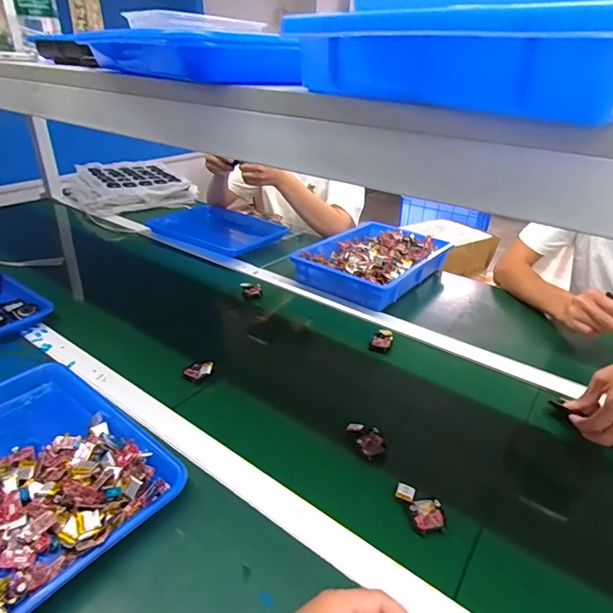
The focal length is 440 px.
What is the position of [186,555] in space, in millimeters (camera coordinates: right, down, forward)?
(-120, 247, 435)

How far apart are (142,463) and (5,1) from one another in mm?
736

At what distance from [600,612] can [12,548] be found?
2.495 ft

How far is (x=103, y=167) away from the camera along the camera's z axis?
1411 millimetres

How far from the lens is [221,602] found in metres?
0.40

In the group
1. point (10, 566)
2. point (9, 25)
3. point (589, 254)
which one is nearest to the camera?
point (10, 566)

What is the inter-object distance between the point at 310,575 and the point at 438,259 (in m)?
0.75

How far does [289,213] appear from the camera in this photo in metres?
1.30

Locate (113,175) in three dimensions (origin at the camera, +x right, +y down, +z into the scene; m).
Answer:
(-0.598, -0.404, 1.354)

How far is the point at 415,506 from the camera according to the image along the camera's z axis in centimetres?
48.3

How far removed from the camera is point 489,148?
244 mm

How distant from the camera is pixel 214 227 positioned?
125.2 cm

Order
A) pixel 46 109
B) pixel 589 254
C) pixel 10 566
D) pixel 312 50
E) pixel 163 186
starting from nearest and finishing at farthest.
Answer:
1. pixel 312 50
2. pixel 10 566
3. pixel 46 109
4. pixel 589 254
5. pixel 163 186

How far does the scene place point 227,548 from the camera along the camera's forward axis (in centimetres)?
44.3

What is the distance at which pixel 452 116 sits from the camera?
0.24 metres

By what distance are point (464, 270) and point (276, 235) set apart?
1583 mm

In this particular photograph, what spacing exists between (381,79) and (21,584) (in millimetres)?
506

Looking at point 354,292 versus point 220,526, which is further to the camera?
point 354,292

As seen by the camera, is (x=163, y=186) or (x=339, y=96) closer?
(x=339, y=96)

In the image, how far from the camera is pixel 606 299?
0.71 meters

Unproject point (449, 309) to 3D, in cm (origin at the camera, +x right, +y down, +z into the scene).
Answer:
(28.7, 0.6, 88.2)

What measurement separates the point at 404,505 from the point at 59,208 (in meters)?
1.35

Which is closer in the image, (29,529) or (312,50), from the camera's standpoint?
(312,50)
